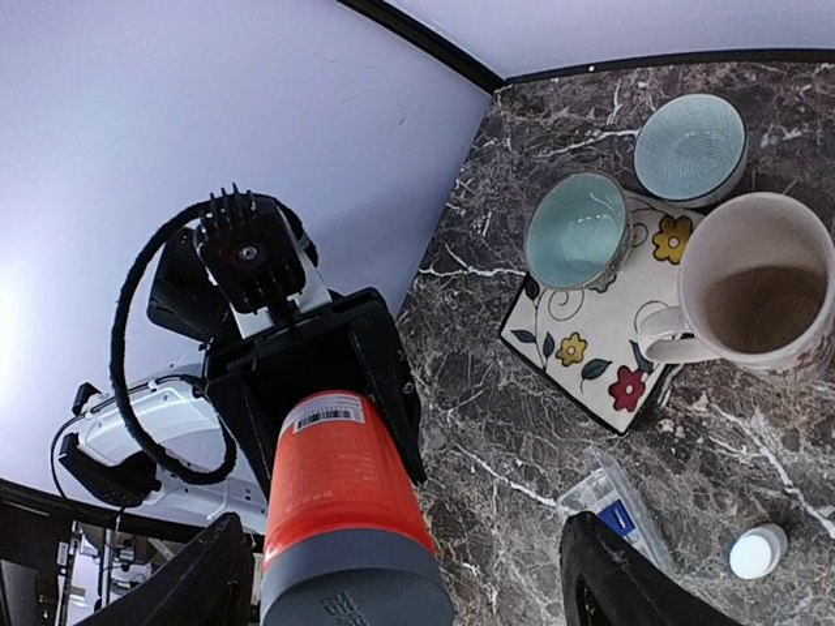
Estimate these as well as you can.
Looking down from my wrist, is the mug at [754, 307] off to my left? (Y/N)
N
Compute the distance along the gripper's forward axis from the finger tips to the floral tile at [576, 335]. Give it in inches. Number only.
12.3
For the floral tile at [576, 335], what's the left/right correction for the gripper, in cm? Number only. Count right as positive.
16.8
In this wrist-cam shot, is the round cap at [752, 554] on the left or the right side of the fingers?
right
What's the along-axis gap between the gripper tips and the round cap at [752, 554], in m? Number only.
0.044
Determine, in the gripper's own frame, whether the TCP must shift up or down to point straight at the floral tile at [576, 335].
down
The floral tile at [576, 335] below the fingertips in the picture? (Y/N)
N
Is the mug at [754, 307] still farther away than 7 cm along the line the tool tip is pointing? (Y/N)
Y
